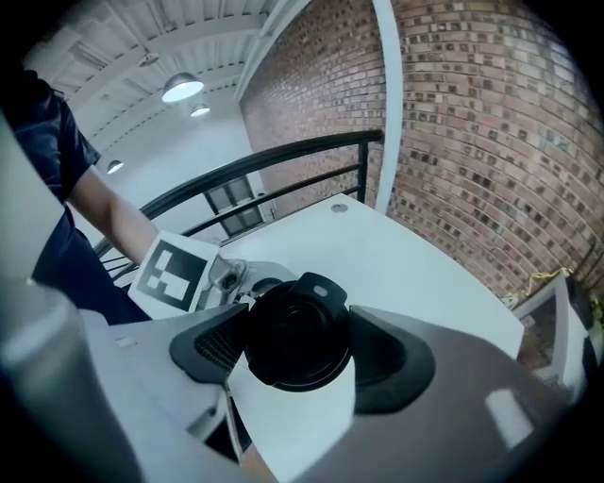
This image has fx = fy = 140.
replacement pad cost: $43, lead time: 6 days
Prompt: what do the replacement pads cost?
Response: The replacement pads cost $43.

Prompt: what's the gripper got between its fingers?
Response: a round black object

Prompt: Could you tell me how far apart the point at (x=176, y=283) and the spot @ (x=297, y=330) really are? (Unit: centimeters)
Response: 11.3 centimeters

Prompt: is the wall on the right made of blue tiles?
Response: No, the wall on the right is brick.

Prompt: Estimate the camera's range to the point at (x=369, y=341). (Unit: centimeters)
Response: 7.3 centimeters

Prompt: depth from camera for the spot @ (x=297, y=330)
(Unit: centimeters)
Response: 9.6 centimeters

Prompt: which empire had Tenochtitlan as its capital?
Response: the Aztec Empire

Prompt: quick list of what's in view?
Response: white table, black railing, brick wall, ceiling lamps, a person's arm, black-and-white square marker, black gripper fingers, round black object

